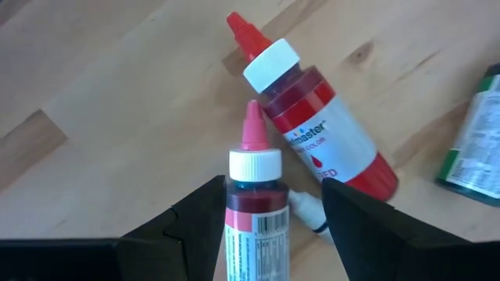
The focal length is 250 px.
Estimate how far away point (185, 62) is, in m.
0.142
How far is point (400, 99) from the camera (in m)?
0.152
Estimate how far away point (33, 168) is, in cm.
14.3
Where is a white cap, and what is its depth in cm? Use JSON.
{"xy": [276, 59], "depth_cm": 11.7}
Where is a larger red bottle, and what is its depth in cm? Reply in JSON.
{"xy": [330, 141], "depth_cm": 11.9}
